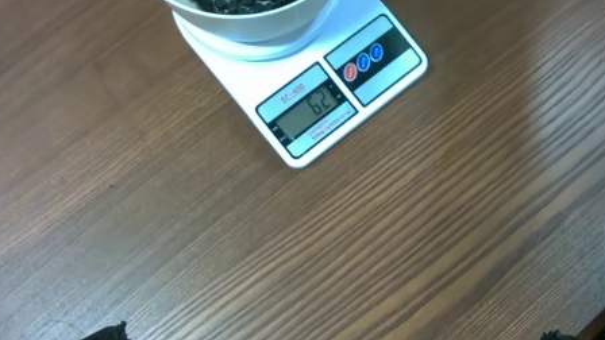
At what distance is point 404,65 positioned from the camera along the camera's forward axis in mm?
372

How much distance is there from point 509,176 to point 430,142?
7.5 centimetres

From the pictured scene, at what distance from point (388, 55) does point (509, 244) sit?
19.0 centimetres

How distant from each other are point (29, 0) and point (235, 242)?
293 millimetres

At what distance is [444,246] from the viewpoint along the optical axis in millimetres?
352

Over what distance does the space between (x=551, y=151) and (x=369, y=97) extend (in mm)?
167

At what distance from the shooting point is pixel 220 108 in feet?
1.290

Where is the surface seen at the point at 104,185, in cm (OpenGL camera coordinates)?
(-16.4, -1.4, -38.4)

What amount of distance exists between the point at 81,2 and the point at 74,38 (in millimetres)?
36

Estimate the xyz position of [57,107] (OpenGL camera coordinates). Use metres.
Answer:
(-0.210, 0.053, -0.404)

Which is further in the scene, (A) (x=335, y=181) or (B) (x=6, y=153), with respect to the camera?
(B) (x=6, y=153)

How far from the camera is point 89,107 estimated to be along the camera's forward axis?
402mm

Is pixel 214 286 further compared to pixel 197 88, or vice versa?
pixel 197 88

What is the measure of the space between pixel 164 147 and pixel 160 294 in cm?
12.3

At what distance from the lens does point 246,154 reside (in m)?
0.382

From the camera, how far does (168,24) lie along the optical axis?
415 mm

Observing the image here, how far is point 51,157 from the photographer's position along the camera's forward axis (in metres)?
0.393

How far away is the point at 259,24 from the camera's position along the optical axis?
30.7 cm

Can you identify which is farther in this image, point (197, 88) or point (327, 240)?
point (197, 88)

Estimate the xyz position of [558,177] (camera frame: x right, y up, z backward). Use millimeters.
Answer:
(222, -6, -359)

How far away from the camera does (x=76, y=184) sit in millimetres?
386
